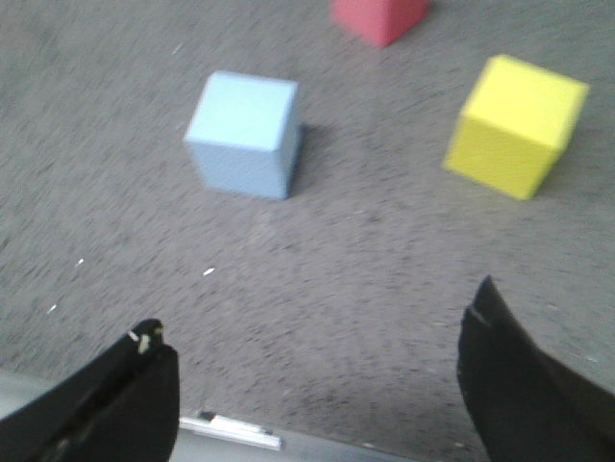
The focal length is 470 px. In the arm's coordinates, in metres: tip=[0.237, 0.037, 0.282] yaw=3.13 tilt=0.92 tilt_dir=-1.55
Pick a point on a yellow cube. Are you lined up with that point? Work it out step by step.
Yellow cube: pixel (520, 113)
Where the gripper would land if lowered vertically: (331, 444)
Error right in the image ≈ 0.126 m
Error up in the image ≈ 0.179 m
Image right, in the arm's axes = (cos(yaw), sin(yaw)) = (cos(3.13), sin(3.13)) = (-1.000, 0.012)
Image up, in the arm's axes = (-sin(yaw), cos(yaw)) = (-0.012, -1.000)
Move = error right × image right + error up × image up = 0.126 × (-1.000, 0.012) + 0.179 × (-0.012, -1.000) = (-0.128, -0.177) m
Target = tip + move = (0.237, 0.037) + (-0.128, -0.177) = (0.109, -0.140) m
Length of the move = √((-0.128)² + (-0.177)²) = 0.218 m
Lined up (within 0.02 m)? 0.218 ≥ 0.02, so no
